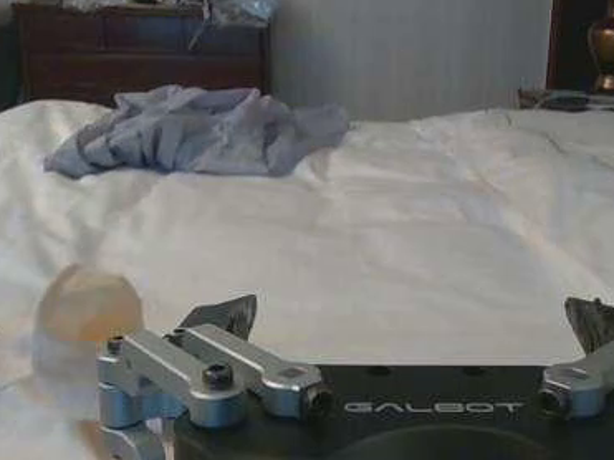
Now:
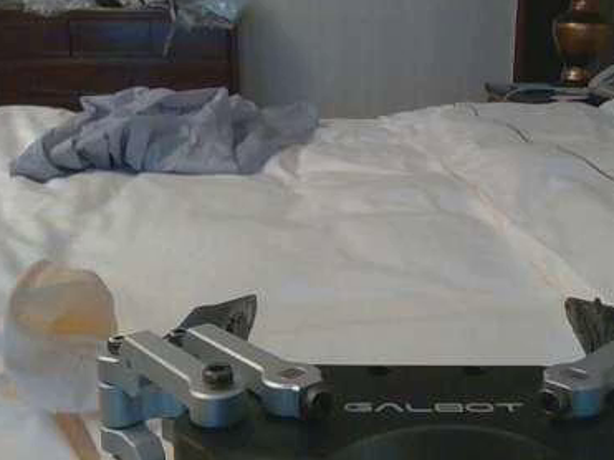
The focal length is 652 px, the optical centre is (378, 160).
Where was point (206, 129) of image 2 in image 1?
[237, 130]
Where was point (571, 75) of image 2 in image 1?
[606, 83]
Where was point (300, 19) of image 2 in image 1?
[333, 19]
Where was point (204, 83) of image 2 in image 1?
[236, 83]
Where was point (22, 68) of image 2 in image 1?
[59, 62]
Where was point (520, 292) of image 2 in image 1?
[552, 309]
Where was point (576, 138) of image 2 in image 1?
[612, 149]
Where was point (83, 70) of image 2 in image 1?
[118, 65]
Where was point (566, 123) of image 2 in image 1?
[601, 133]
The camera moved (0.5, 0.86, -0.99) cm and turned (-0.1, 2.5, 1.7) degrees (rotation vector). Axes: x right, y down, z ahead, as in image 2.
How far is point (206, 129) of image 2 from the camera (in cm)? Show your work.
Match in image 1: (237, 130)
Lens distortion: small
Corrected for the turn = (237, 130) rotated by (0.1, -2.5, -1.7) degrees = (206, 133)
Shift in y = 133 − 129 = 4 px, too small to triangulate
Depth ≈ 121.3 cm
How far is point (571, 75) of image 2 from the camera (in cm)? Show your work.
Match in image 1: (606, 83)
Lens distortion: small
Corrected for the turn = (606, 83) rotated by (0.1, -2.5, -1.7) degrees = (572, 77)
Shift in y = 77 − 75 = 2 px, too small to triangulate
Depth ≈ 252.7 cm
